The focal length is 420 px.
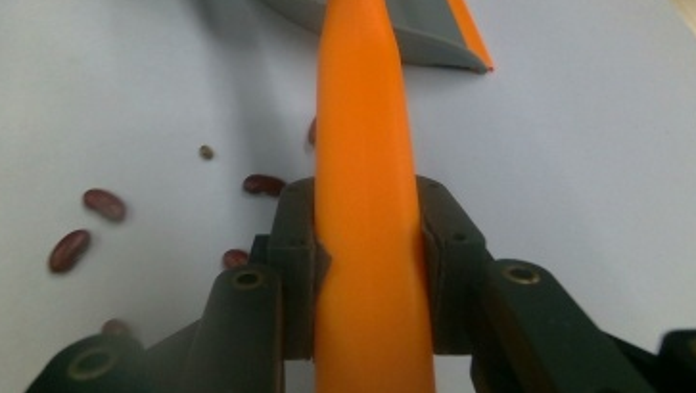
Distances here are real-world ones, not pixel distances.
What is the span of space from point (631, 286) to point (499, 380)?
146 millimetres

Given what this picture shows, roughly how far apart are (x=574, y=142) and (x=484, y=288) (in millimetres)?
168

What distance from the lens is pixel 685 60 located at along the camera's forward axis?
0.268 meters

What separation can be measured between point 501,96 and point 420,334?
0.167 m

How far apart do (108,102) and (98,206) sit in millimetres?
45

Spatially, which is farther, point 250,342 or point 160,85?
point 160,85

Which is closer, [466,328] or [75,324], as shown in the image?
[466,328]

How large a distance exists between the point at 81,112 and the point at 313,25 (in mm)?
106

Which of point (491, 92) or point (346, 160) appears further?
point (491, 92)

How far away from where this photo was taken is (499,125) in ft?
0.660

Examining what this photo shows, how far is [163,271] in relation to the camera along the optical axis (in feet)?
0.433

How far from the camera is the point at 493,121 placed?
0.201 m

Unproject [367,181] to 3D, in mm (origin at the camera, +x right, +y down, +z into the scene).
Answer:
(4, -3, 84)

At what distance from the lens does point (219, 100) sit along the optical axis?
6.58 inches

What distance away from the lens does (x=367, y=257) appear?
0.079m

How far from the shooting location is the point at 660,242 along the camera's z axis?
0.193 meters

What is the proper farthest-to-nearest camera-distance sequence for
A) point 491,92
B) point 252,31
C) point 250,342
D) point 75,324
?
point 491,92
point 252,31
point 75,324
point 250,342

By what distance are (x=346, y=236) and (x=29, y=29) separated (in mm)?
168

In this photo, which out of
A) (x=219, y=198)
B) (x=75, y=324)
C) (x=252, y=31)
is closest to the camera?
(x=75, y=324)

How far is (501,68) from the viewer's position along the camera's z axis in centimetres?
22.1

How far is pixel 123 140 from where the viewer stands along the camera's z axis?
0.148m

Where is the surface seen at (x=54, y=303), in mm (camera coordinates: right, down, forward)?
(-88, 32, 119)

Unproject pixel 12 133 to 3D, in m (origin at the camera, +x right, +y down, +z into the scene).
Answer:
(-0.119, -0.022, 0.139)
